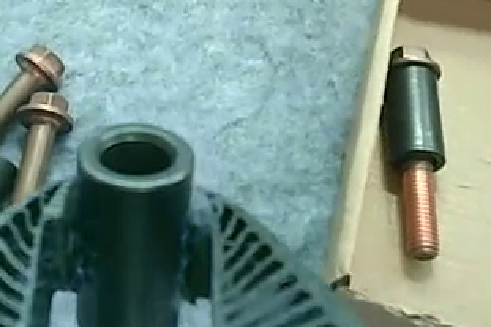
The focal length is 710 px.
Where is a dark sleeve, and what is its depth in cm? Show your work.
Pixel: (131, 275)
Opposite edges: (82, 237), (187, 239)
Span in the image = √((187 - 82)² + (239 - 237)²) = 105 px
Real span ≈ 1.7 cm
Depth = focal length × real span / span in the image = 710 × 1.7 / 105 = 11.5 cm
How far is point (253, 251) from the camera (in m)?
0.105
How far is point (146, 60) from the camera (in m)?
0.279
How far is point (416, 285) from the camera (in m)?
0.221
